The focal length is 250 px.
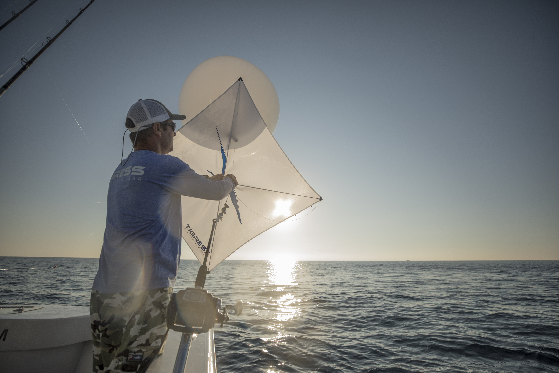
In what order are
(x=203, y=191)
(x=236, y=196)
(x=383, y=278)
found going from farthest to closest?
1. (x=383, y=278)
2. (x=236, y=196)
3. (x=203, y=191)

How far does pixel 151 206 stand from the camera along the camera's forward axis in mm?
1484

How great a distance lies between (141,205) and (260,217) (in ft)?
9.91

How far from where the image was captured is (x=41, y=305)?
3307 millimetres

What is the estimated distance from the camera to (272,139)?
4180 mm

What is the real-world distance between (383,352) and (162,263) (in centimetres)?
632

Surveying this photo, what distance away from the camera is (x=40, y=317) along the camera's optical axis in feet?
8.82

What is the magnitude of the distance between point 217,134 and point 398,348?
6.47 metres

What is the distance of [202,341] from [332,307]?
944cm

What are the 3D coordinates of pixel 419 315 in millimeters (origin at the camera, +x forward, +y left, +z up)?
(9219, -5175, -4740)

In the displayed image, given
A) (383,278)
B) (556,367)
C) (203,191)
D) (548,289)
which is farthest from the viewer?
(383,278)

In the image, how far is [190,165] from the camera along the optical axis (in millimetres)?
4246

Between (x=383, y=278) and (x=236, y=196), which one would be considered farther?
(x=383, y=278)

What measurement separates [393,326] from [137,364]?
8511mm

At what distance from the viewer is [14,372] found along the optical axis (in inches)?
101

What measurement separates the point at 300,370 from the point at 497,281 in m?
26.4

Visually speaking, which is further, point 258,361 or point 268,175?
point 258,361

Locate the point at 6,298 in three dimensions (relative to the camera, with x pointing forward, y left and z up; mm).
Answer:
(12664, 13812, -5672)

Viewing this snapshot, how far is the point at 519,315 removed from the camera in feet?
31.0

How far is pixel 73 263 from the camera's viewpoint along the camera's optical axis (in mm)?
64000

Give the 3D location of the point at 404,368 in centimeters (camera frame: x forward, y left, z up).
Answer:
(497, -248, -362)

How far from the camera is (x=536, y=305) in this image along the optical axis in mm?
11492

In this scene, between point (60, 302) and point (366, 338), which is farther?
point (60, 302)
